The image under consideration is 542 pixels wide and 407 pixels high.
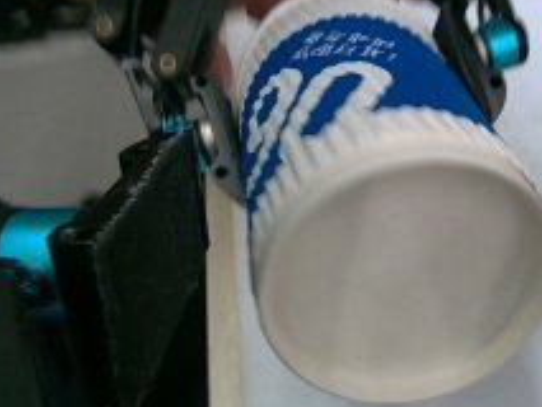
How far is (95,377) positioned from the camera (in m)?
0.076

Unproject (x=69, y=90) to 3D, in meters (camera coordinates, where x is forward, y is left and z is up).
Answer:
(1.539, 0.520, 0.300)

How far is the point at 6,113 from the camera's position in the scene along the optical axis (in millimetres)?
1512

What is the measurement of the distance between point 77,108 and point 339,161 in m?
1.502

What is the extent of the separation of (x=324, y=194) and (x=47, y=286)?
0.042m

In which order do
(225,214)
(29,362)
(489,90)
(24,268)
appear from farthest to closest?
1. (225,214)
2. (489,90)
3. (24,268)
4. (29,362)

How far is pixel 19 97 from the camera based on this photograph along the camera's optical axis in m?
1.546

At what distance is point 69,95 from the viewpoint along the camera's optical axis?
1.524m

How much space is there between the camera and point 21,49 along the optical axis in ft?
5.525

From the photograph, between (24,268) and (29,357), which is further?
(24,268)

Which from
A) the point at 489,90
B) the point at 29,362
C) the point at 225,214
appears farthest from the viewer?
the point at 225,214

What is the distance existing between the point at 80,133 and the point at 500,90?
1.376m

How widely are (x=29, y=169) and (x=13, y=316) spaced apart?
4.625 ft

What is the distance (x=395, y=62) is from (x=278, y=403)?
0.566 feet

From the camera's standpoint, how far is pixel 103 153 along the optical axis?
1371 mm

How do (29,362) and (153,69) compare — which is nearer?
(29,362)

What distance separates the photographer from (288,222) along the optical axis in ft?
0.306

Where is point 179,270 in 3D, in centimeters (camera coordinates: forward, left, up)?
(9.4, 1.4, -1.1)

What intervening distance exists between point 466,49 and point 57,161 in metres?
1.338

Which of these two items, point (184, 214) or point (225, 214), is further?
point (225, 214)

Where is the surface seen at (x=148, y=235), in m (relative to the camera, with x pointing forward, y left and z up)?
(0.085, 0.017, -0.005)

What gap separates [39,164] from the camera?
1.375m

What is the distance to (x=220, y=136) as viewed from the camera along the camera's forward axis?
16.2 centimetres
